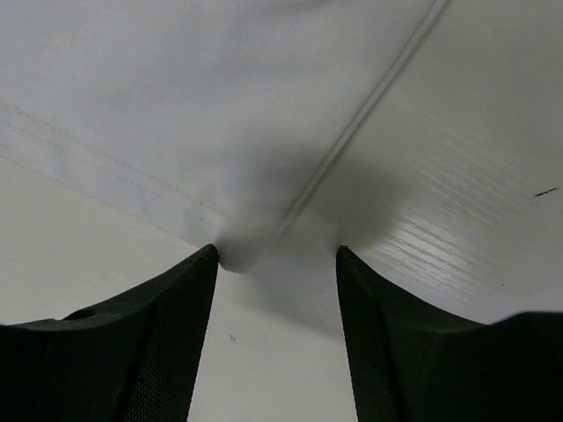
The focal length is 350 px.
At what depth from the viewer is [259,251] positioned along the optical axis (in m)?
0.16

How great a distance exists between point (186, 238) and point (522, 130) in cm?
13.9

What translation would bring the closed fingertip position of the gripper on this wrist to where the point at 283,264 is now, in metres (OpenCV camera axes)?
(0.003, 0.006, 0.009)

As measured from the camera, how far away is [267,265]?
160mm

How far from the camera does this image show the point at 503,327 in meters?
0.04

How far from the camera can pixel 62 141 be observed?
14.5cm

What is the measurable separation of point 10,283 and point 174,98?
6.47 inches

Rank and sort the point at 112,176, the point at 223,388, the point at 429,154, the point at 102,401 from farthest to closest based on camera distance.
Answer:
the point at 223,388, the point at 112,176, the point at 429,154, the point at 102,401

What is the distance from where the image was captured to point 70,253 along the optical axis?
0.18m

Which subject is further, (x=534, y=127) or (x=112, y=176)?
(x=112, y=176)

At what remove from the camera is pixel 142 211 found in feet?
0.51

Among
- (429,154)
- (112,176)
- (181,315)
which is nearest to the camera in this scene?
(181,315)

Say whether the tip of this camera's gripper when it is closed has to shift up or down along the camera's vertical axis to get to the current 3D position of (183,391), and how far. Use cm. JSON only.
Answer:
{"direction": "down", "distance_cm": 3.6}

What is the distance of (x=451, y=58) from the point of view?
0.11 metres

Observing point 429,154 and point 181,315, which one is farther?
point 429,154

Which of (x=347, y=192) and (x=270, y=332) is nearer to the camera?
(x=347, y=192)

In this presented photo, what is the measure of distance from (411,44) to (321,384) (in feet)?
0.59

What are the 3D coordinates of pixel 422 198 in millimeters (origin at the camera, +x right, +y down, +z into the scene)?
(50, -4, 130)

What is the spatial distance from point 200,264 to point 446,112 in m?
0.10

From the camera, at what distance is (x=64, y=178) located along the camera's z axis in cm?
15.4

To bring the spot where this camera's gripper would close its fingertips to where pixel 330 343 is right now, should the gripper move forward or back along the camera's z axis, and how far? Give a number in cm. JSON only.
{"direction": "forward", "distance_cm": 3.0}

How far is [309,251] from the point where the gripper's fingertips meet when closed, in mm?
15

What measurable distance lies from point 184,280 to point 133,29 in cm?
8.7

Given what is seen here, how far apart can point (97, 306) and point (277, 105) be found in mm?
83

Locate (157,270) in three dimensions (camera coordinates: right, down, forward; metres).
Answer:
(-0.067, 0.031, 0.173)

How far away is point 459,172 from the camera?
0.404 ft

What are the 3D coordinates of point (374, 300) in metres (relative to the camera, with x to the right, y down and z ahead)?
(0.021, 0.023, 0.086)
